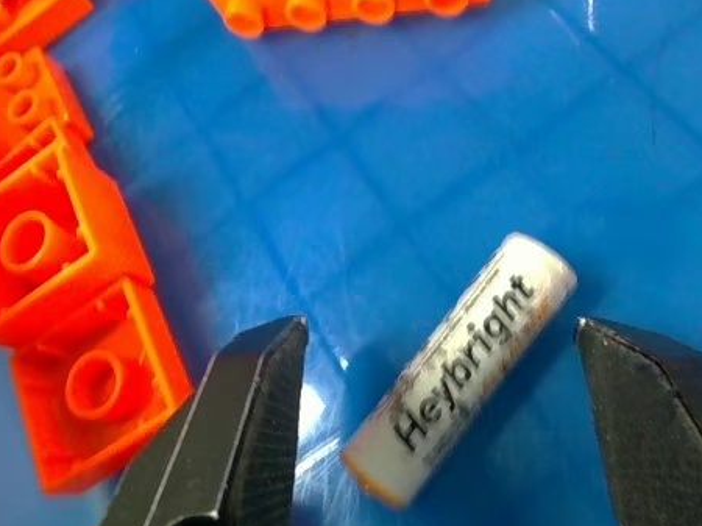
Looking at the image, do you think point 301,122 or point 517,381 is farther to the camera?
point 301,122

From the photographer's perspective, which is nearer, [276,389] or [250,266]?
[276,389]

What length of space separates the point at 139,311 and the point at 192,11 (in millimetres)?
90

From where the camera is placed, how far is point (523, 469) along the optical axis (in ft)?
0.328

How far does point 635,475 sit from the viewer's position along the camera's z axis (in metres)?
0.080

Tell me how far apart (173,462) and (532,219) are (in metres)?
0.080

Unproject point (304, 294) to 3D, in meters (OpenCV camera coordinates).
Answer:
(-0.009, 0.006, 0.126)

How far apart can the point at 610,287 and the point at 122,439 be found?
0.092 metres

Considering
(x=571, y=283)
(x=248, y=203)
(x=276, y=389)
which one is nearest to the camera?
(x=276, y=389)

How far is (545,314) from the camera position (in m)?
0.102

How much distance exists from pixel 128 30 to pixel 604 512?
6.46 inches

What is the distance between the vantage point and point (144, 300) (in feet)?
0.404

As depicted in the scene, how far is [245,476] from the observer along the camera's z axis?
0.064 metres

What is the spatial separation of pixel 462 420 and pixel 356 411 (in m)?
0.022

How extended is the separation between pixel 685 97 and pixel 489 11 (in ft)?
0.149

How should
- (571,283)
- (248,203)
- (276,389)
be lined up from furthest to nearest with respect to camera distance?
1. (248,203)
2. (571,283)
3. (276,389)

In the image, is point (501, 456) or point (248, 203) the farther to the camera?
point (248, 203)

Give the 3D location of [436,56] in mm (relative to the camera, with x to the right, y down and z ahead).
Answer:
(19, -45, 137)

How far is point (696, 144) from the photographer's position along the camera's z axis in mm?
112

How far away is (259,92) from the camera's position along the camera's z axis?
14.9cm

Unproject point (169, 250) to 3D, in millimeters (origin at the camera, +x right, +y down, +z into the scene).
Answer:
(-41, -3, 139)

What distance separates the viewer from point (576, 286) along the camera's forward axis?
11.0 cm

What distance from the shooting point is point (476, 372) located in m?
0.100
